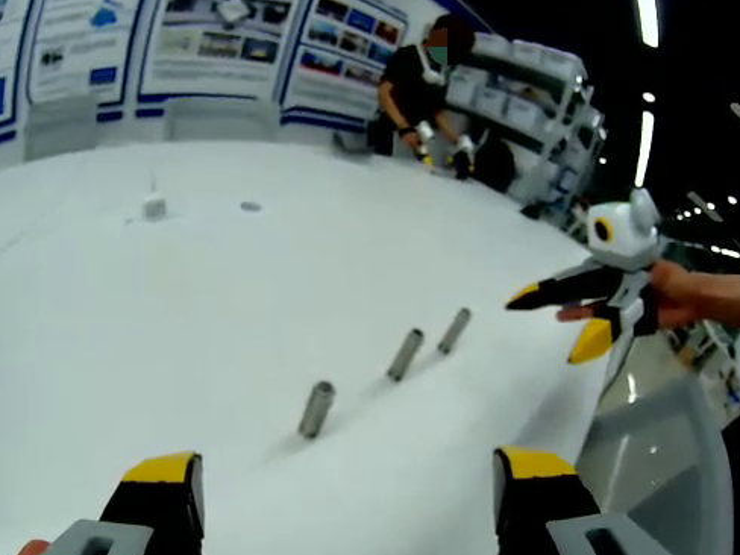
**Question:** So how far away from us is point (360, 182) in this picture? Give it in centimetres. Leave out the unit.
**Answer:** 87.4

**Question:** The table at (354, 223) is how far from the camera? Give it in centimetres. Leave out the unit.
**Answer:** 59.0

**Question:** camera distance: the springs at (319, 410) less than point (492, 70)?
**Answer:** Yes

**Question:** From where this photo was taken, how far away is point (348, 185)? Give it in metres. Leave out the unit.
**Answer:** 0.805

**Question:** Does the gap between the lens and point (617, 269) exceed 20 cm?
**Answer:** Yes

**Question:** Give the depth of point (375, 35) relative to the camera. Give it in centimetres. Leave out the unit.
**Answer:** 209.9

